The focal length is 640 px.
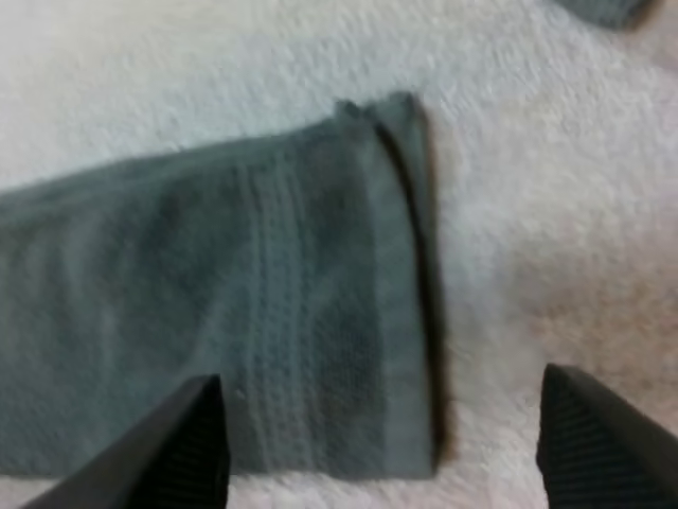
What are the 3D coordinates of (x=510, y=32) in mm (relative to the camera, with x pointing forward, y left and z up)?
(261, -66, 93)

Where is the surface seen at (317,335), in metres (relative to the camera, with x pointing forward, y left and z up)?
(0.275, 0.013, -0.030)

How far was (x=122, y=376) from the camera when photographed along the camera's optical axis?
331mm

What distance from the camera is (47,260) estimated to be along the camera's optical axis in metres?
0.355

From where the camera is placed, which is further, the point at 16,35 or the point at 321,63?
the point at 16,35

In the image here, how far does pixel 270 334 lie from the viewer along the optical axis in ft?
0.941

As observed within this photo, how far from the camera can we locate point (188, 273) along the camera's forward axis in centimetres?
31.7

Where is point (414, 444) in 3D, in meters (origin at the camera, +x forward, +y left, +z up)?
(0.259, -0.027, -0.072)

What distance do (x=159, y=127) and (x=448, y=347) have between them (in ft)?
0.628

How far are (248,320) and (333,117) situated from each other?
0.326 feet

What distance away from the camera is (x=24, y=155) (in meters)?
0.388

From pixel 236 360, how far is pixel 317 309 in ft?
0.163

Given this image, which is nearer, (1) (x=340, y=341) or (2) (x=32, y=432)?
(1) (x=340, y=341)

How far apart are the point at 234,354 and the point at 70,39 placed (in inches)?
8.49

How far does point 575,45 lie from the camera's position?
24.9 centimetres

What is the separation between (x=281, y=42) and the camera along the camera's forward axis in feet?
1.014

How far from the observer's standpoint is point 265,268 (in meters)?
0.290

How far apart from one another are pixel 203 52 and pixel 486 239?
17.6 centimetres

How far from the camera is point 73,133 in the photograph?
1.211 ft

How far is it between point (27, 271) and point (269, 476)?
178mm

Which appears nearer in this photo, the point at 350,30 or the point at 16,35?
the point at 350,30
